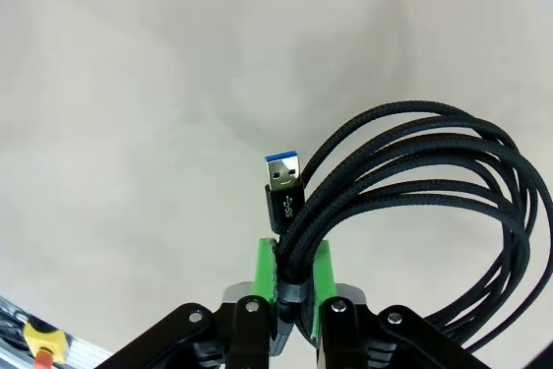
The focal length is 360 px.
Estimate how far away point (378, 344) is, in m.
0.09
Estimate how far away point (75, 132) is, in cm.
22.9
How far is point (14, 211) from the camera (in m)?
0.26
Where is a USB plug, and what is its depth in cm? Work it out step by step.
Location: (284, 188)
Edge pixels: (280, 153), (289, 225)
Size in the image = sqrt((289 - 280)^2 + (225 - 153)^2) = 73 px
True size: about 2.8 cm
Depth = focal length * true size / size in the image = 360 * 2.8 / 73 = 13.8 cm
